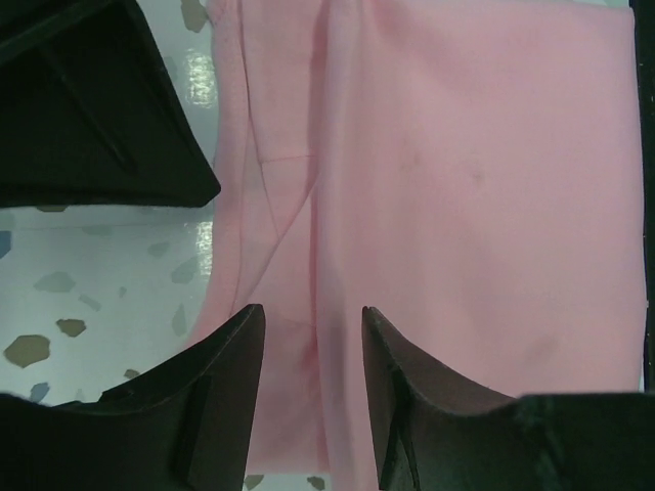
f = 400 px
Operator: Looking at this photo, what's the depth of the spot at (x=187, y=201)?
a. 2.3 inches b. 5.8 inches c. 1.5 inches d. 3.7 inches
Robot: b. 5.8 inches
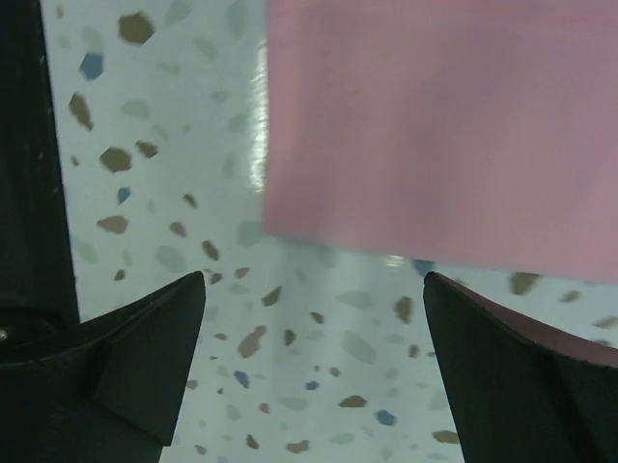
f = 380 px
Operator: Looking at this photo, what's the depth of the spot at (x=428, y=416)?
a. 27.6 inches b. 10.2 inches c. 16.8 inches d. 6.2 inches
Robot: b. 10.2 inches
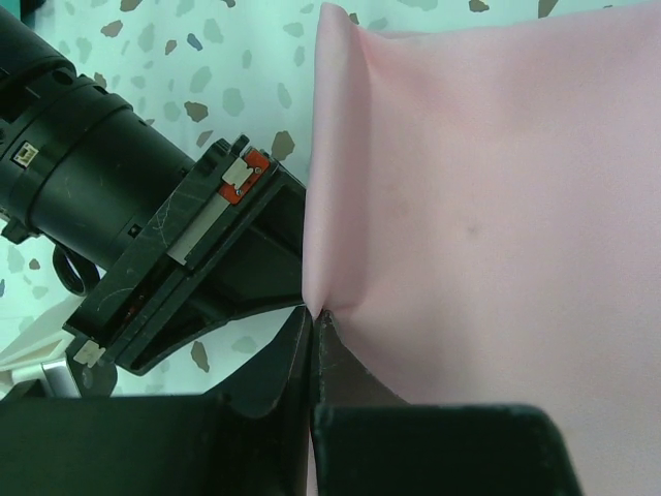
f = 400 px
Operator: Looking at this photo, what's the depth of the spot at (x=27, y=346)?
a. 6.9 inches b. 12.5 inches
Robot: a. 6.9 inches
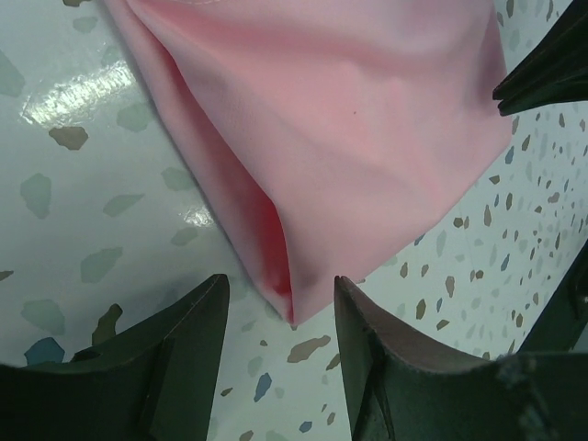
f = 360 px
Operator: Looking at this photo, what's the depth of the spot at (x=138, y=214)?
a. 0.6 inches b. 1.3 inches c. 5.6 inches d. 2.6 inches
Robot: c. 5.6 inches
